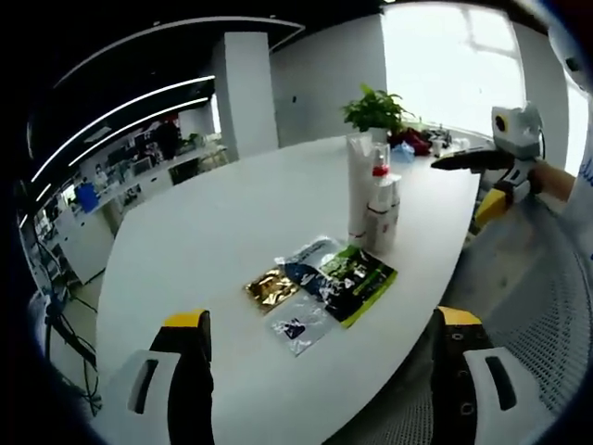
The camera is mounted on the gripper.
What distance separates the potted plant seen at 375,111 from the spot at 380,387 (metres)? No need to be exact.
Approximately 1.06 m.
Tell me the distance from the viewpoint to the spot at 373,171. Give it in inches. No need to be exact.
The camera is 11 in from the spot at 373,171.
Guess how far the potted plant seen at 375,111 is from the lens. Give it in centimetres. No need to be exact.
Close to 84 cm.
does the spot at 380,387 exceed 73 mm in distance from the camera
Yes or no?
yes
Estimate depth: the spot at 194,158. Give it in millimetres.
About 2006 mm from the camera.
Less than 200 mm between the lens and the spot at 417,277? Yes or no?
no
